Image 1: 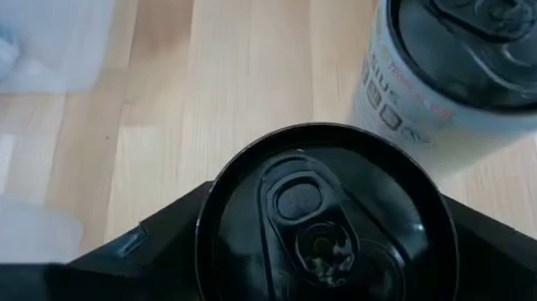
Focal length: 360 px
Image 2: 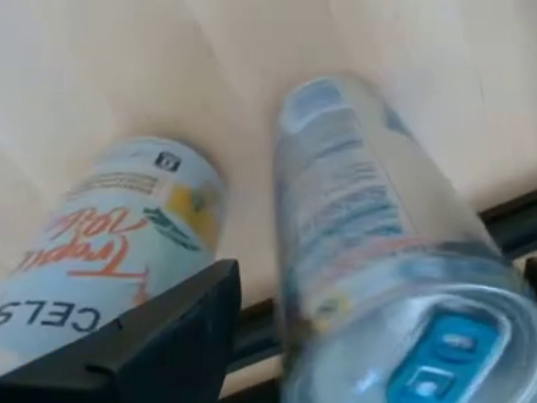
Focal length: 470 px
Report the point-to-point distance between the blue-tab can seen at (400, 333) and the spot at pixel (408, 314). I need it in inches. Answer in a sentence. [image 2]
Going straight from the blue-tab can seen at (400, 333) to the spot at pixel (408, 314) covers 0.2 inches.
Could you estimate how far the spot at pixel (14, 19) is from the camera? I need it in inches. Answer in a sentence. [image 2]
From where the picture was taken, the spot at pixel (14, 19) is about 7.4 inches away.
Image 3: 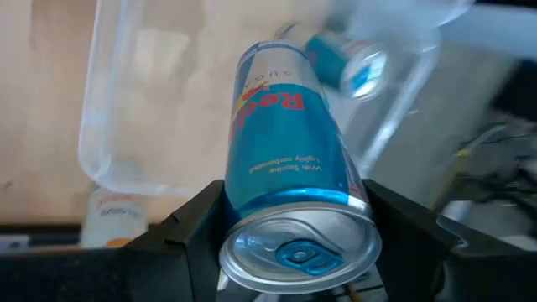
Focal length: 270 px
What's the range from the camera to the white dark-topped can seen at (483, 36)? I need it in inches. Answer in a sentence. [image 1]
The white dark-topped can seen at (483, 36) has a depth from the camera of 3.3 inches.
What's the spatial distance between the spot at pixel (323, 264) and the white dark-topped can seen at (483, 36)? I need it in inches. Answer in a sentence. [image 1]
Measured in 3D, the distance from the spot at pixel (323, 264) to the white dark-topped can seen at (483, 36) is 2.5 inches.
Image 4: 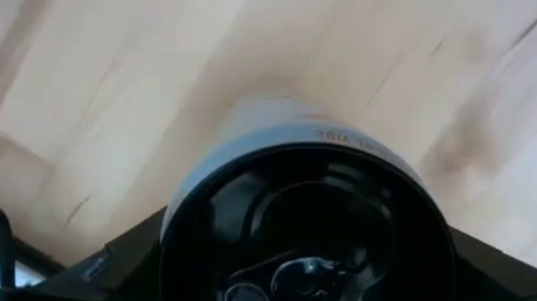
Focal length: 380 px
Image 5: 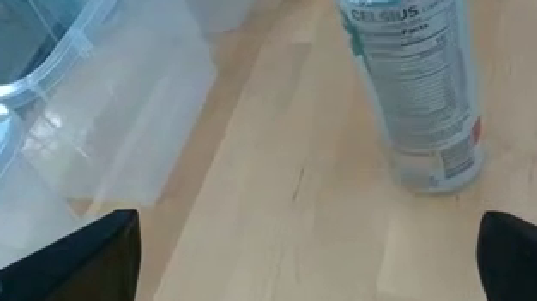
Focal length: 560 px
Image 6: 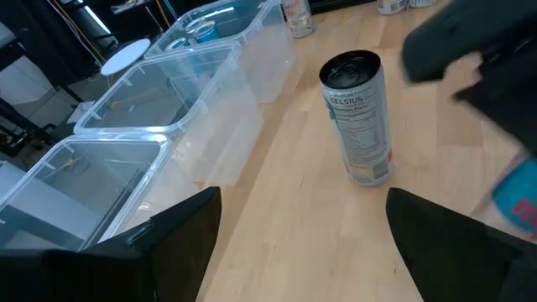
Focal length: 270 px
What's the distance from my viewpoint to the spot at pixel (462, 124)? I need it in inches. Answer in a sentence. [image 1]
Measured from the camera, the spot at pixel (462, 124) is 3.4 inches away.
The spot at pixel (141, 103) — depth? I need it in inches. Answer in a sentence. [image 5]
The camera is separated from the spot at pixel (141, 103) by 15.1 inches.
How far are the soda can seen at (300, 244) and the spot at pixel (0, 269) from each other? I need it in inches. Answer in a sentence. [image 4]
The direct distance between the soda can seen at (300, 244) and the spot at pixel (0, 269) works out to 8.5 inches.
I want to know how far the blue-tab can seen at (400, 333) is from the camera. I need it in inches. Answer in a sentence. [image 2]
From the lens, the blue-tab can seen at (400, 333) is about 3.4 inches away.
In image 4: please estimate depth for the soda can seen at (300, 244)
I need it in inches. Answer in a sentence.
The soda can seen at (300, 244) is at a depth of 3.0 inches.
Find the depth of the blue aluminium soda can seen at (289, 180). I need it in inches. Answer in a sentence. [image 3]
The image puts the blue aluminium soda can seen at (289, 180) at a depth of 3.4 inches.
